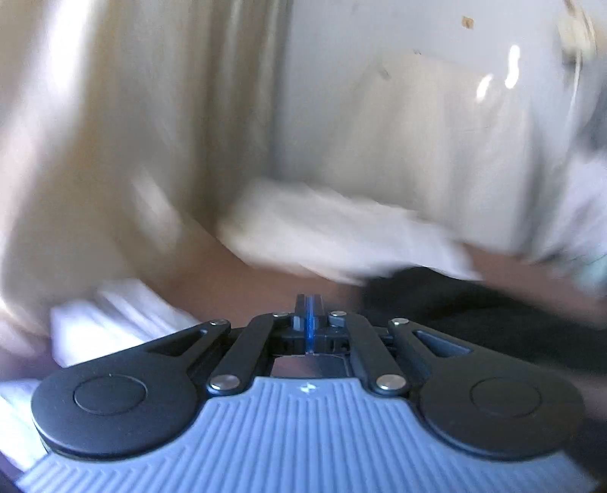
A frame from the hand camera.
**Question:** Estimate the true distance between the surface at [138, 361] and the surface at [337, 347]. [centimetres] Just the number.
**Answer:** 6.9

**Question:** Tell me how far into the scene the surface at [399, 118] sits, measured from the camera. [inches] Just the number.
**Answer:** 35.2

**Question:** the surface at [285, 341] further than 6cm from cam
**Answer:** Yes.

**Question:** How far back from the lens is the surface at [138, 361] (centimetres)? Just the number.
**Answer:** 6.3

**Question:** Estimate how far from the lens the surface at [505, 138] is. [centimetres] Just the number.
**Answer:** 82.8

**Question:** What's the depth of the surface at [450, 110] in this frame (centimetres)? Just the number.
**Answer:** 83.5

